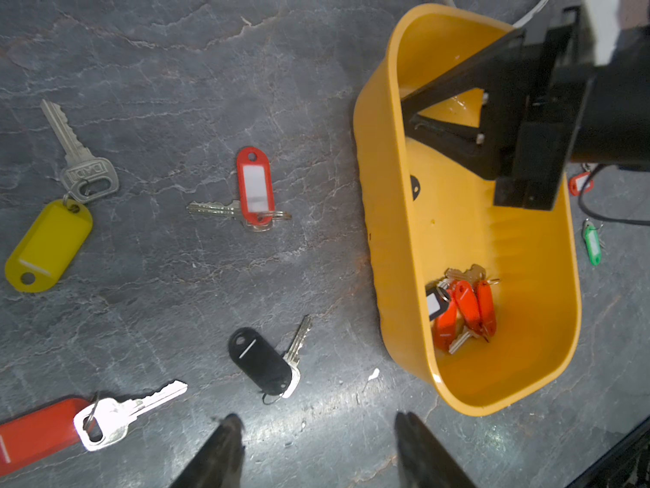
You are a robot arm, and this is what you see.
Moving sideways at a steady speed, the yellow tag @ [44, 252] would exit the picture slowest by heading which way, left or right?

right

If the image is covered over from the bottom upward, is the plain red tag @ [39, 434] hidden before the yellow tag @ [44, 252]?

yes

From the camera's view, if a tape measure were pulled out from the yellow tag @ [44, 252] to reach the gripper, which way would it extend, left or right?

right

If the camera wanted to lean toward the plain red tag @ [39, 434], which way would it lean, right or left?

left

